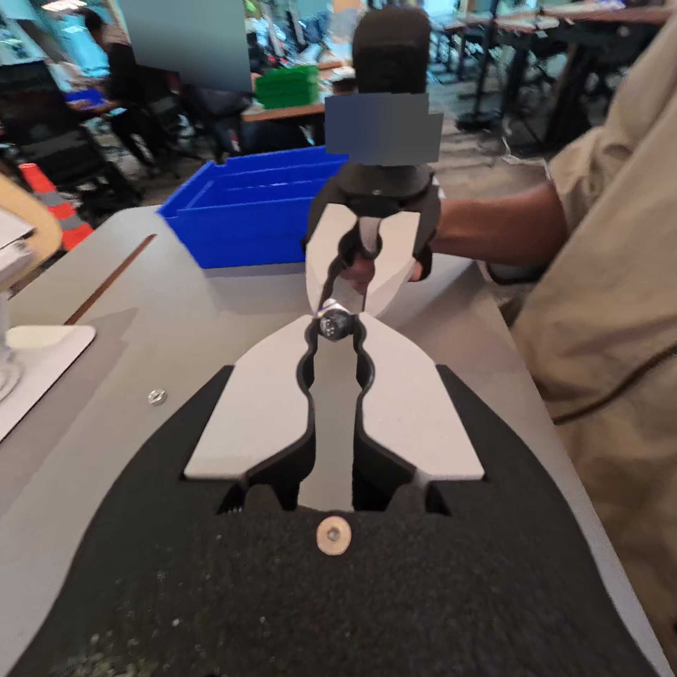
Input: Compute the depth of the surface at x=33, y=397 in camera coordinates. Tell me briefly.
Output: About 32.4 cm from the camera.
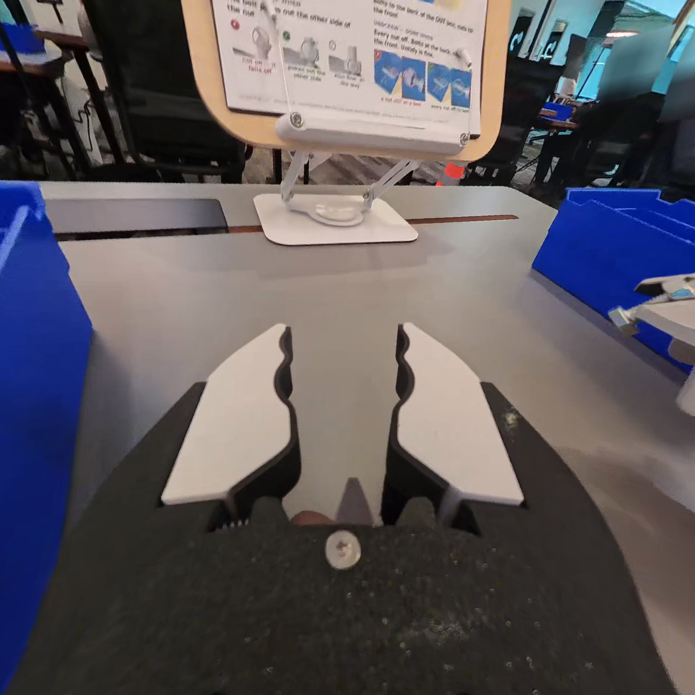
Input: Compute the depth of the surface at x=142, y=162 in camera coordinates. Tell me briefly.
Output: About 134.1 cm from the camera.
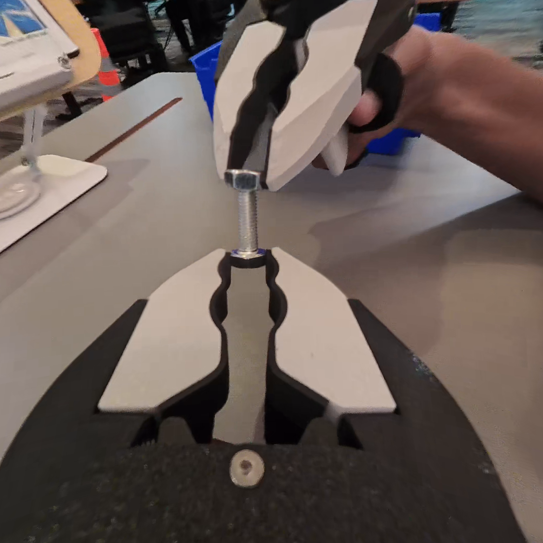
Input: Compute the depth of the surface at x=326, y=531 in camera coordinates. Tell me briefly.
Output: About 4.3 cm from the camera.
